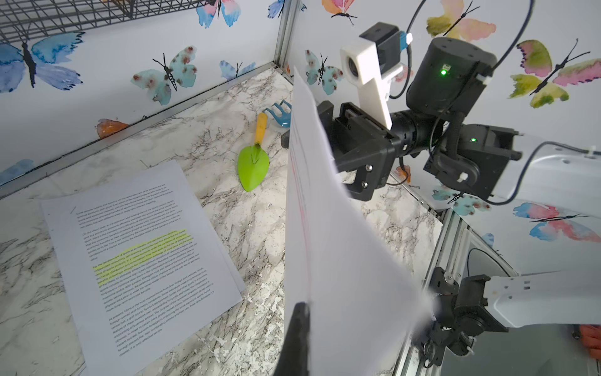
the surface at (57, 59) or the surface at (99, 178) nearer to camera
Answer: The surface at (57, 59).
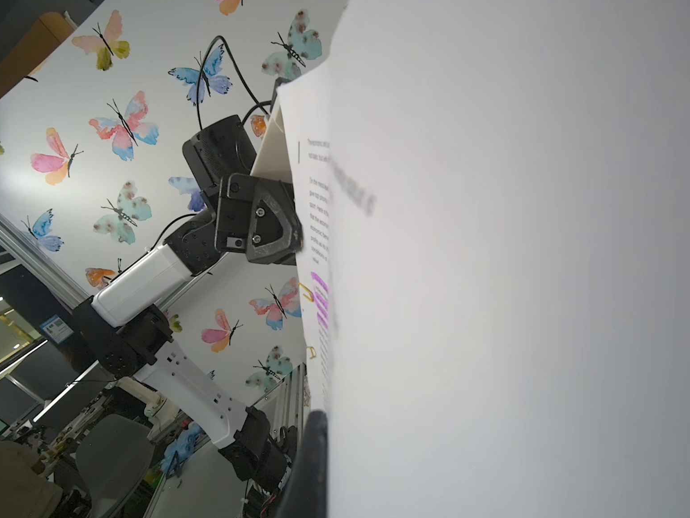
the surface at (216, 434) or the surface at (244, 222) nearer to camera
Answer: The surface at (244, 222).
